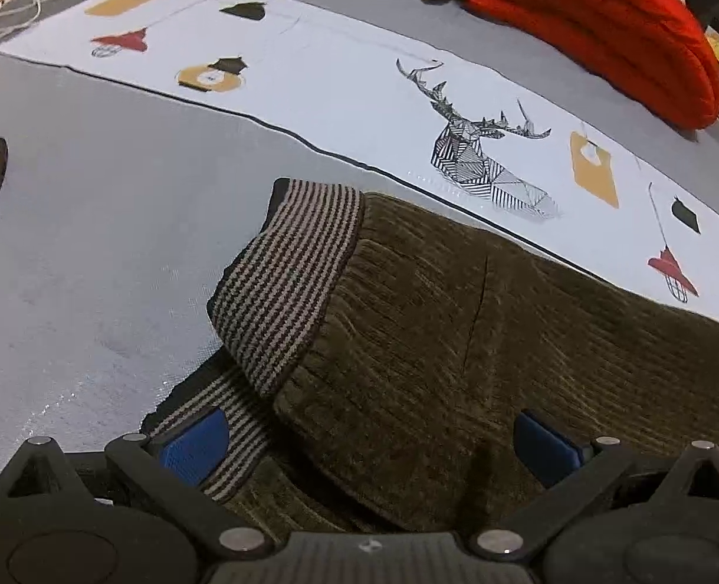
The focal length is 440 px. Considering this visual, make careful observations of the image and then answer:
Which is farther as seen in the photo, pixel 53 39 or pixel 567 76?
pixel 567 76

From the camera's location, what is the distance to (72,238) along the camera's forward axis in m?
0.22

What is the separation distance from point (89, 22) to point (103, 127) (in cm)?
24.6

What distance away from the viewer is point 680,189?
503 mm

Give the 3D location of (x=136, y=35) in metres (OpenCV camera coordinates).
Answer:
(-0.241, -0.276, 0.369)

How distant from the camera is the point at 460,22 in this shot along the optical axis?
62.3 centimetres

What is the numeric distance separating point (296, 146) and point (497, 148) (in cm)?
19.3

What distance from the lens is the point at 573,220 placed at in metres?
0.36

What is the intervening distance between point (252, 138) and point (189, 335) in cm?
16.6

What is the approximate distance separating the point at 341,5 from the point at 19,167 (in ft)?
1.59

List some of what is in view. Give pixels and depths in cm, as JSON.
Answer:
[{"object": "red blanket", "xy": [592, 11], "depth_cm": 59.4}, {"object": "grey bed", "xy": [62, 278], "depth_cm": 20.5}, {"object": "printed light-blue cloth", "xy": [357, 88], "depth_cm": 38.6}]

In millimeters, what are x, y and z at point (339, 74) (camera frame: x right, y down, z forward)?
(-21, -213, 395)

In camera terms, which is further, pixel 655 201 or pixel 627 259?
pixel 655 201

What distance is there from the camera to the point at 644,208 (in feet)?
1.38

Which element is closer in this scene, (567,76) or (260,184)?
(260,184)

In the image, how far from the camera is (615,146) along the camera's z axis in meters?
0.50

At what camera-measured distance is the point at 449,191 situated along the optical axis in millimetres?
327

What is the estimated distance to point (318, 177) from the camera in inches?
11.71
